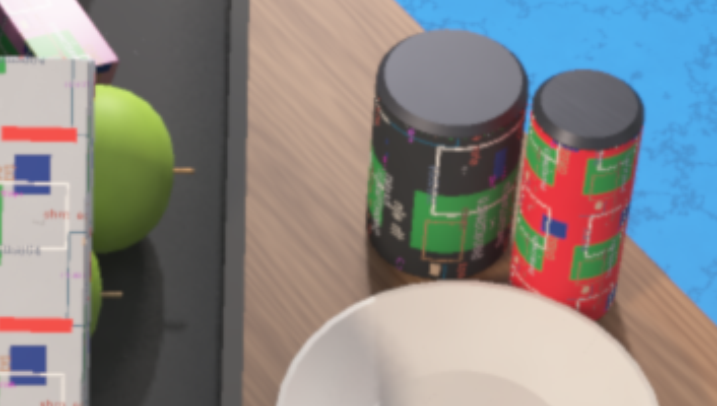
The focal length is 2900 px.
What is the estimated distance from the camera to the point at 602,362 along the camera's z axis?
1.39 meters

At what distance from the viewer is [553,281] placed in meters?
1.40

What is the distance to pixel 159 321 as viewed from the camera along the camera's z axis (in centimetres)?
141.8

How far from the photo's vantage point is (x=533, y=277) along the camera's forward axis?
4.624ft

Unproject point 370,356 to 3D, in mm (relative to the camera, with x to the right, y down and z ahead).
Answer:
(6, 74, 1398)

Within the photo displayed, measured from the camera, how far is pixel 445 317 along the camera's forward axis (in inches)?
55.57

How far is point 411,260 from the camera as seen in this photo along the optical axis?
4.718 ft

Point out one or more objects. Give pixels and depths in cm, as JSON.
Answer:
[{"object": "can", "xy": [445, 153], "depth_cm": 137.8}]

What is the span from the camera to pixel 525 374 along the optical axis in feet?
4.60

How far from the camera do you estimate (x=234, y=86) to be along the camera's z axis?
56.29 inches
